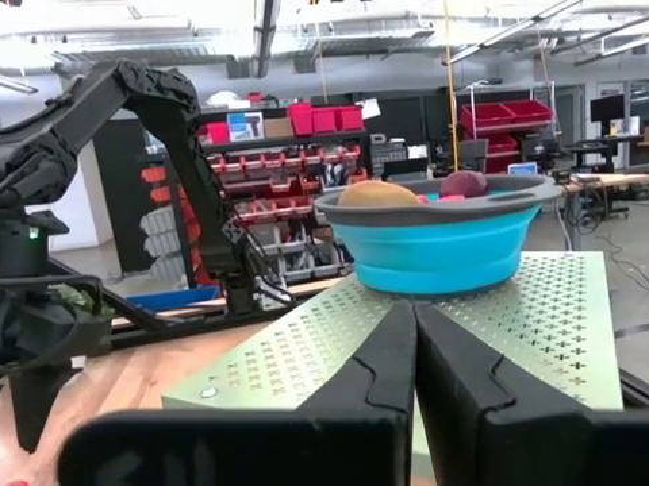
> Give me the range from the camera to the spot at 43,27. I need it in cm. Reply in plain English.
Seen from the camera, the spot at 43,27 lies at a depth of 428.6 cm.
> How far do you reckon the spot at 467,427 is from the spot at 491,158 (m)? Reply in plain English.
The estimated distance from the spot at 491,158 to the spot at 467,427 is 4.995 m.
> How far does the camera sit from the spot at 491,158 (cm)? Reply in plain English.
The spot at 491,158 lies at roughly 462.1 cm from the camera.
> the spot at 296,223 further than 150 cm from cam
Yes
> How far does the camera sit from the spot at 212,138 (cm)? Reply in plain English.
In this image, the depth of the spot at 212,138 is roughly 229.2 cm.
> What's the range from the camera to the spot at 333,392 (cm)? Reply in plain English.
The spot at 333,392 is at a depth of 6.3 cm.
